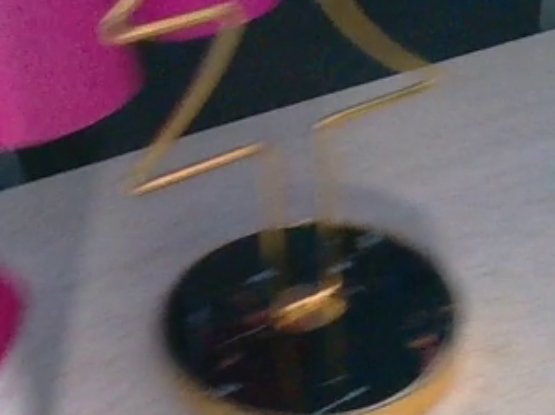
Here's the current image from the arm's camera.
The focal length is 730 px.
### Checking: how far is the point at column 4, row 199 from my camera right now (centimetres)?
53.8 centimetres from the camera.

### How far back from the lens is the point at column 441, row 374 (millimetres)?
Roughly 333 millimetres from the viewpoint.

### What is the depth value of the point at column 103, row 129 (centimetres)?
Approximately 56.3 centimetres.

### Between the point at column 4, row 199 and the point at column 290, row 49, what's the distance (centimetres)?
That's roughly 25.4 centimetres.

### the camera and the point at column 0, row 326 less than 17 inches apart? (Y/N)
Y

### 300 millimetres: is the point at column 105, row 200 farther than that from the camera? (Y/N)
Y

